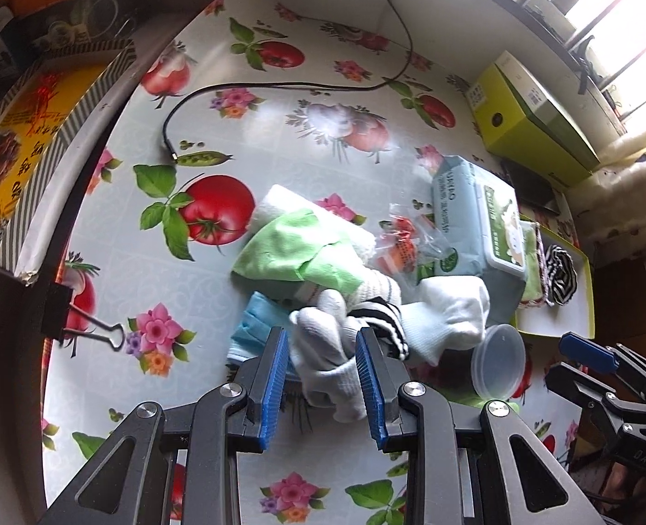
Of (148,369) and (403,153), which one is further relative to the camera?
(403,153)

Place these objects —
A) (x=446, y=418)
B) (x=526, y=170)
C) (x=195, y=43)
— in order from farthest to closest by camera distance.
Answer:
(x=526, y=170) > (x=195, y=43) > (x=446, y=418)

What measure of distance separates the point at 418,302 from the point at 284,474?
0.606ft

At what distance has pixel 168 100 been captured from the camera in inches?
9.21

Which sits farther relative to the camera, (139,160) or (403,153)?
(403,153)

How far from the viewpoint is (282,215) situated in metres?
0.219

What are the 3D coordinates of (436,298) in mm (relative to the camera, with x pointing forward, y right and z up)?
(211, 90, -28)

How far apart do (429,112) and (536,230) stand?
225 mm

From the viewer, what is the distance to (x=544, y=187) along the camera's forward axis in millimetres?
394

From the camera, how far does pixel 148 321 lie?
0.189m

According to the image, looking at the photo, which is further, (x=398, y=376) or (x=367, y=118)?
(x=367, y=118)

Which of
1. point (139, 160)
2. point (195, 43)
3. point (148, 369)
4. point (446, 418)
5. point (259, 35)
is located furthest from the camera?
point (259, 35)

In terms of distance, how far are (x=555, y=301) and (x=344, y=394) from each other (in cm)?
37.0

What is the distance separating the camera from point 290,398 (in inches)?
8.06

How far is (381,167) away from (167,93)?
0.251 m

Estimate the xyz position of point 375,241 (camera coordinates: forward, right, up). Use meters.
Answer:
(0.262, 0.049, 0.020)

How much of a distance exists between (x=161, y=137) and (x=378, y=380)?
0.918 ft

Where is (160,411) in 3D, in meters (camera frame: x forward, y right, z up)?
(0.065, -0.047, -0.043)

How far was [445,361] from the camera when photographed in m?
0.247

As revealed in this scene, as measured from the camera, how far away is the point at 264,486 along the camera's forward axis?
176mm

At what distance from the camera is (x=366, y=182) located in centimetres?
27.9

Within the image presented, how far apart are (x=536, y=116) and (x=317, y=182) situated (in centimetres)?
33.7

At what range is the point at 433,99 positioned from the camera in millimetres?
372
